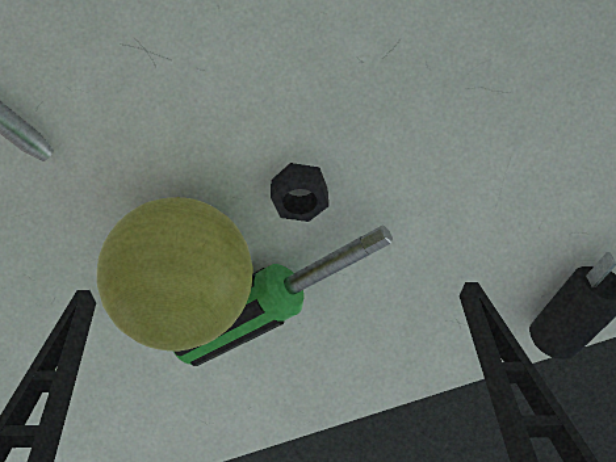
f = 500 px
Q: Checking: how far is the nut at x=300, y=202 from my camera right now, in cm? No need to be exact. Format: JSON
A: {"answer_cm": 19}
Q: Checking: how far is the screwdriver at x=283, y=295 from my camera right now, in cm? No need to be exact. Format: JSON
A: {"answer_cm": 21}
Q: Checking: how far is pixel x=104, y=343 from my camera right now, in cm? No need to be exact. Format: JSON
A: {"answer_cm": 27}
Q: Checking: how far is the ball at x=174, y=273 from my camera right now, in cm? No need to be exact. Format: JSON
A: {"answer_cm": 16}
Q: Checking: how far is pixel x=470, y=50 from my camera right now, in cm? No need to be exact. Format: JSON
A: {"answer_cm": 15}
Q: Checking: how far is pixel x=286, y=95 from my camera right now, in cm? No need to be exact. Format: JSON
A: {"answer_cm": 16}
